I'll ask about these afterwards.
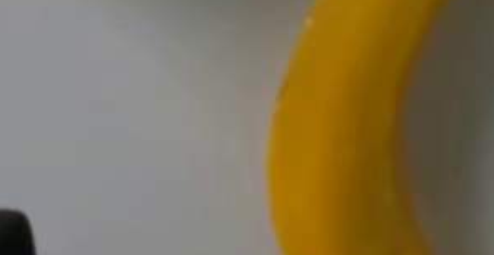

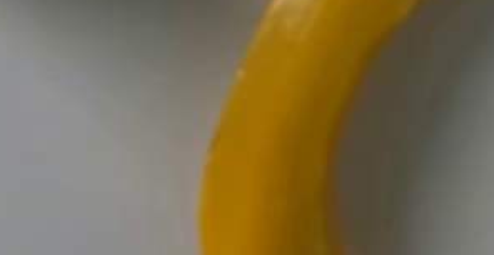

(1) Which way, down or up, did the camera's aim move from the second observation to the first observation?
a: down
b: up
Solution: a
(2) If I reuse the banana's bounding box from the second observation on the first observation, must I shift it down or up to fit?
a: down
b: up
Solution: b
